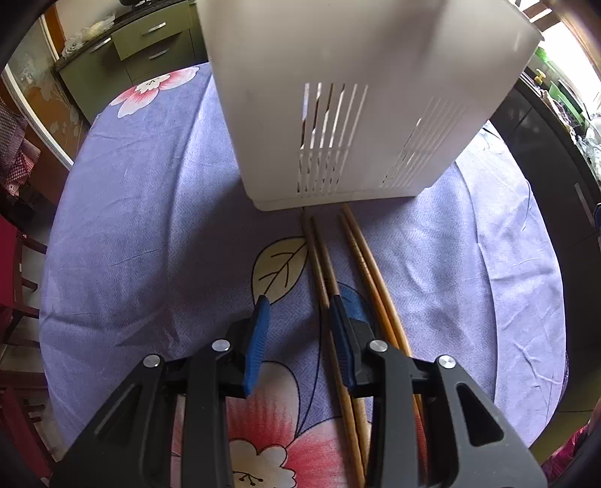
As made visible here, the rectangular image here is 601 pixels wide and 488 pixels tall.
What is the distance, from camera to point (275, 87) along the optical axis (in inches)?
2.50

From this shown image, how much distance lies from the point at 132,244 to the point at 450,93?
8.34 inches

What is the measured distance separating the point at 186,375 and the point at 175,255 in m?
0.09

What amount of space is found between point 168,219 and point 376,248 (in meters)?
0.15

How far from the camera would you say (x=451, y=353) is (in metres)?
0.12

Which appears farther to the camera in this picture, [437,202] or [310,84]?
[437,202]

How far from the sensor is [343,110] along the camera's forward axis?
3.03 inches

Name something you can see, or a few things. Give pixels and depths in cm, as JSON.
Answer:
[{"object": "purple flowered tablecloth", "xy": [143, 210], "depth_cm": 15.0}, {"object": "white slotted utensil holder", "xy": [349, 98], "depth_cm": 7.1}]

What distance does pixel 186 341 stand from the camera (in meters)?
0.12

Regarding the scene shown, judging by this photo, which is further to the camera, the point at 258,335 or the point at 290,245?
the point at 290,245

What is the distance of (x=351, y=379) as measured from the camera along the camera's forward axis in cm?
6.7

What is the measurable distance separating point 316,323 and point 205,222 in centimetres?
9.7

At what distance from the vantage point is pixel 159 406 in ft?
0.17

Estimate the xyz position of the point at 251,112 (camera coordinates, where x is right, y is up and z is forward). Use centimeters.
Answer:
(-1.7, 4.8, 7.3)

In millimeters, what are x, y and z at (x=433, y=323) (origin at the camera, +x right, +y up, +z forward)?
(90, -51, 129)

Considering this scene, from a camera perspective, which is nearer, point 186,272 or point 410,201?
point 186,272

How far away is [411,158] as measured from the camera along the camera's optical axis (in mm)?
111

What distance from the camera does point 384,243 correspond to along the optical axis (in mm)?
147
